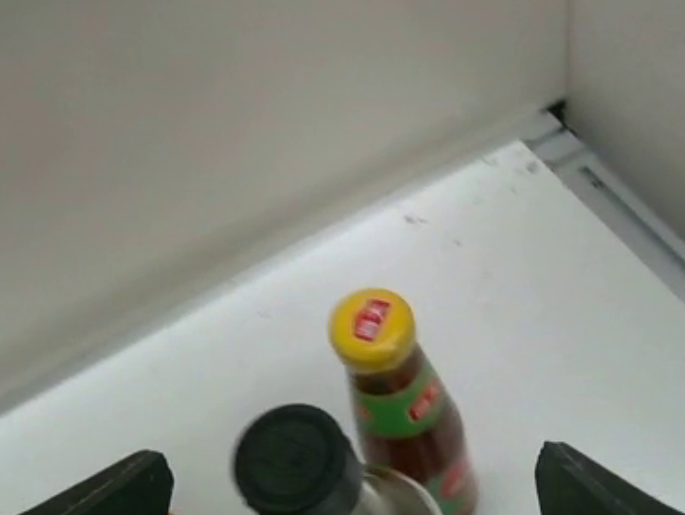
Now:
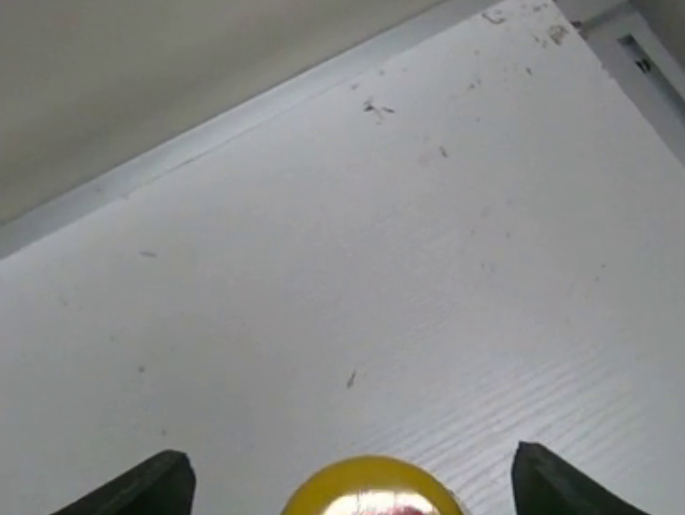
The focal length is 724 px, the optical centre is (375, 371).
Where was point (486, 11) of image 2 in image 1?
[485, 158]
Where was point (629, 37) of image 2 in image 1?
[584, 167]
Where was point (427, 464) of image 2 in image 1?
hidden
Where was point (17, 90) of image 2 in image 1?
[188, 217]
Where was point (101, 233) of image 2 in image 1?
[233, 306]
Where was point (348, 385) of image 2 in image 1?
hidden
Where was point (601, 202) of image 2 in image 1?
[565, 266]
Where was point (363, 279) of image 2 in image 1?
hidden
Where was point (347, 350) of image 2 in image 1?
hidden
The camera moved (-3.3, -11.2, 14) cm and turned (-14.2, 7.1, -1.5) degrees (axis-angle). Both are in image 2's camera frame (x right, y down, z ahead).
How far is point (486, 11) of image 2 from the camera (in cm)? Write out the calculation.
Match in image 1: (485, 158)
Lens distortion: small
Corrected for the turn = (485, 158) rotated by (14.2, -7.1, 1.5) degrees = (410, -51)
Shift in x = 410 - 486 = -76 px
Pixels from centre = 410 - 375 = 35 px
Depth = (focal length · move right - pixels from centre · move ahead) / shift = (724 · (-3.3) - 35 · 14) / (-76) = (-2389.2 - 490) / (-76) = -2879.2 / (-76) = 37.9 cm
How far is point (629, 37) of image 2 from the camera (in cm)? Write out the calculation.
Match in image 1: (584, 167)
Lens distortion: small
Corrected for the turn = (584, 167) rotated by (14.2, -7.1, 1.5) degrees = (514, -31)
Shift in x = 514 - 629 = -115 px
Pixels from centre = 514 - 375 = 139 px
Depth = (focal length · move right - pixels from centre · move ahead) / shift = (724 · (-3.3) - 139 · 14) / (-115) = (-2389.2 - 1946) / (-115) = -4335.2 / (-115) = 37.7 cm
